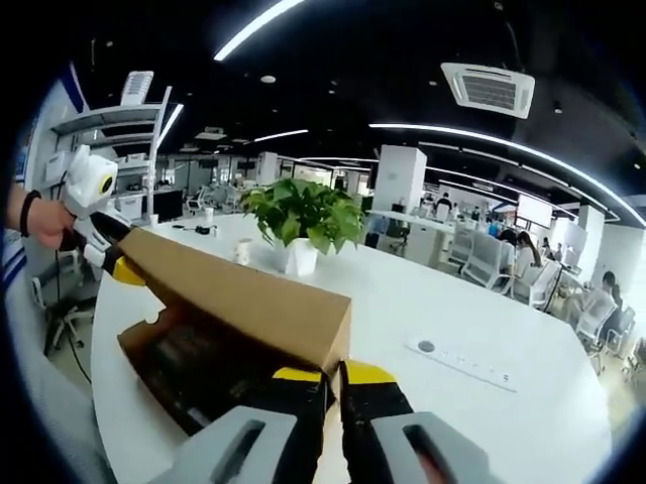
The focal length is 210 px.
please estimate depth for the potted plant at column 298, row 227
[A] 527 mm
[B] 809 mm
A
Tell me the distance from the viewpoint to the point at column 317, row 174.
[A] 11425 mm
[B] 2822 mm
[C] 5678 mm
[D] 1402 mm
C
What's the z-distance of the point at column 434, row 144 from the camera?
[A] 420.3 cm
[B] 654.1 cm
A
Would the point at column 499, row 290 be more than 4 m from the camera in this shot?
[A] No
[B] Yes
A
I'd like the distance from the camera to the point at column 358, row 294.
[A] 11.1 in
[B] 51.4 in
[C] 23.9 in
C
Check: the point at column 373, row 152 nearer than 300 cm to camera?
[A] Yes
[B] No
B
